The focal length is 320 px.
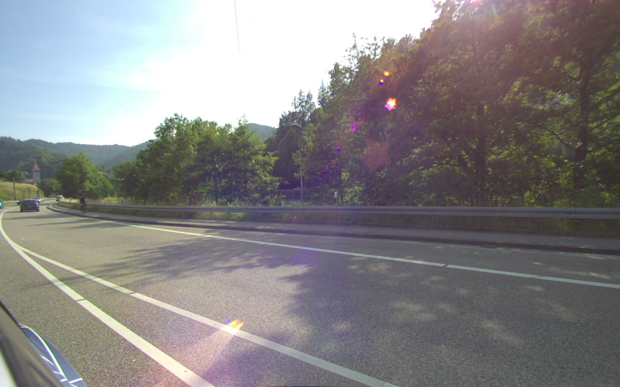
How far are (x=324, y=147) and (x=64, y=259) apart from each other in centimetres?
1766

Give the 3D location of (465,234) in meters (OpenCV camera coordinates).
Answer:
(5.26, 1.36, 10.58)

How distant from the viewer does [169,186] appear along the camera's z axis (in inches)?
1095

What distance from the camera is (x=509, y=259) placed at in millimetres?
7526

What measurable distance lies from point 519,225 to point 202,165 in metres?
21.5

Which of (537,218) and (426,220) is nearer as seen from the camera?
(537,218)

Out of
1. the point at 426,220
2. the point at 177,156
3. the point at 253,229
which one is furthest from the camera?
the point at 177,156

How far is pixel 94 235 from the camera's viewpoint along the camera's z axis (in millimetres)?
13778

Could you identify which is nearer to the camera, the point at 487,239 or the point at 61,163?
the point at 487,239

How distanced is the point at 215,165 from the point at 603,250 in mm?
23504

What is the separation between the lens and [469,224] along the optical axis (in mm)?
11144

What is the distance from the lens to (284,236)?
12433mm

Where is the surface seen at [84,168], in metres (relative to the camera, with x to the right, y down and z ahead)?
(-52.11, -5.42, 76.17)

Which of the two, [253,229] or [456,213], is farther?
[253,229]

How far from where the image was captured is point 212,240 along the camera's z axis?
11679 mm

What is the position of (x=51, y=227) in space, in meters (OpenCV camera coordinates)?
(-14.07, 1.92, 17.87)

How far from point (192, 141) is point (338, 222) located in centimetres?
2065

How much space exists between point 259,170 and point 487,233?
58.6 ft

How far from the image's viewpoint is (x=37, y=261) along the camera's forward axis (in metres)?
8.04

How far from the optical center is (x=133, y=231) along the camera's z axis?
1521cm

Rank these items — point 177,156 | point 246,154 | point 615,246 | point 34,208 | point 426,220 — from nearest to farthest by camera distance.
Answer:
point 615,246
point 426,220
point 246,154
point 177,156
point 34,208

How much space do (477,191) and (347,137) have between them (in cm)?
1099

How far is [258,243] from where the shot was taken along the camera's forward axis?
34.8ft
